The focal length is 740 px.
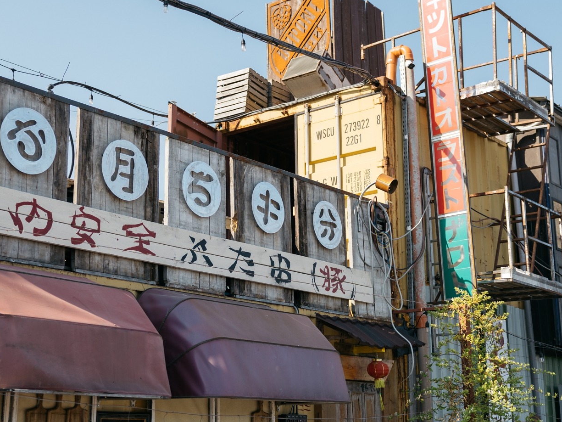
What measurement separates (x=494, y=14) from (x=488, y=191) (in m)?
3.46

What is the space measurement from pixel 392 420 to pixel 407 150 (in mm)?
4794

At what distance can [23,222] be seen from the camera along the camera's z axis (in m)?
7.46

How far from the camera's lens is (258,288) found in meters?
10.2

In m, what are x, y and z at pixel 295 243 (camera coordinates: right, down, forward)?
(0.21, 0.49, 11.23)

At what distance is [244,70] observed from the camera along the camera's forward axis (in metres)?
15.5

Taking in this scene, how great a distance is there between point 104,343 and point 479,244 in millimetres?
10708

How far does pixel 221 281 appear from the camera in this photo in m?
9.67

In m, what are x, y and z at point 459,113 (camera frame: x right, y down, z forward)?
(3.15, -1.73, 13.18)

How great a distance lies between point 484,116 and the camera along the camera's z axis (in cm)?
1546

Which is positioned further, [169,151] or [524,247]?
[524,247]

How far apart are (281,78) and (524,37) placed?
17.3 feet

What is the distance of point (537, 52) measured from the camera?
53.6 feet

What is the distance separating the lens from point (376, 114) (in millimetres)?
13506

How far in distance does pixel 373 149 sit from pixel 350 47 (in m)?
4.50

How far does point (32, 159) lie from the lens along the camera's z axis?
774 cm

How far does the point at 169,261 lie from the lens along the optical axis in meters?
8.96

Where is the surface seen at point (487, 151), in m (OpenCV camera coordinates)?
(4.67, -1.35, 16.89)

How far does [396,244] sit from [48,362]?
8190 mm

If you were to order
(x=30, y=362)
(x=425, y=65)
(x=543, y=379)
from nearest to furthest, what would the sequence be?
1. (x=30, y=362)
2. (x=425, y=65)
3. (x=543, y=379)

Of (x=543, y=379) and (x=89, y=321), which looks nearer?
(x=89, y=321)

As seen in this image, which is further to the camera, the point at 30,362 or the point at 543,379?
the point at 543,379

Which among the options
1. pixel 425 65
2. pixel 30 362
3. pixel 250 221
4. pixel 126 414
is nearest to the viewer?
pixel 30 362
